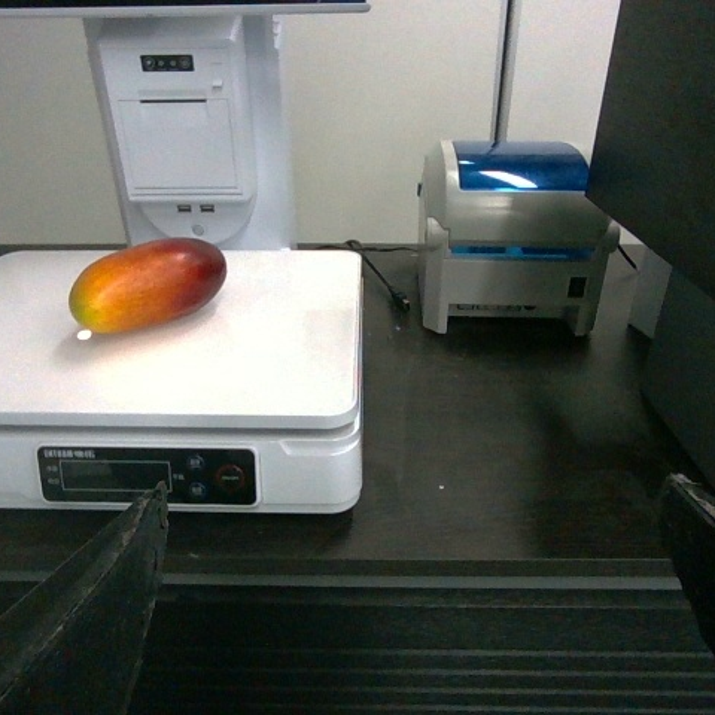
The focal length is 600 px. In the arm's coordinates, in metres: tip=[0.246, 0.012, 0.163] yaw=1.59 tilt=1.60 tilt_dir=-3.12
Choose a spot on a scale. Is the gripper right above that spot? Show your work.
Scale: at (43, 443)
Going straight down, the gripper lands: below the picture
Error right in the picture ≈ -0.191 m
Error up in the picture ≈ 0.206 m
Picture right, in the arm's axes = (cos(yaw), sin(yaw)) = (cos(1.59), sin(1.59)) = (-0.019, 1.000)
Picture up, in the arm's axes = (-sin(yaw), cos(yaw)) = (-1.000, -0.019)
Move = error right × picture right + error up × picture up = -0.191 × (-0.019, 1.000) + 0.206 × (-1.000, -0.019) = (-0.202, -0.195) m
Goal = tip + move = (0.246, 0.012) + (-0.202, -0.195) = (0.044, -0.183) m
Distance to move = √((-0.202)² + (-0.195)²) = 0.281 m
Lined up (within 0.02 m)? 0.281 ≥ 0.02, so no
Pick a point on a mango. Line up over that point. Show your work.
Mango: at (146, 283)
Going straight down, the gripper lands: below the picture
Error right in the picture ≈ -0.152 m
Error up in the picture ≈ 0.306 m
Picture right, in the arm's axes = (cos(yaw), sin(yaw)) = (cos(1.59), sin(1.59)) = (-0.019, 1.000)
Picture up, in the arm's axes = (-sin(yaw), cos(yaw)) = (-1.000, -0.019)
Move = error right × picture right + error up × picture up = -0.152 × (-0.019, 1.000) + 0.306 × (-1.000, -0.019) = (-0.303, -0.158) m
Goal = tip + move = (0.246, 0.012) + (-0.303, -0.158) = (-0.057, -0.146) m
Distance to move = √((-0.303)² + (-0.158)²) = 0.342 m
Lined up before moving (within 0.02 m)? 0.342 ≥ 0.02, so no
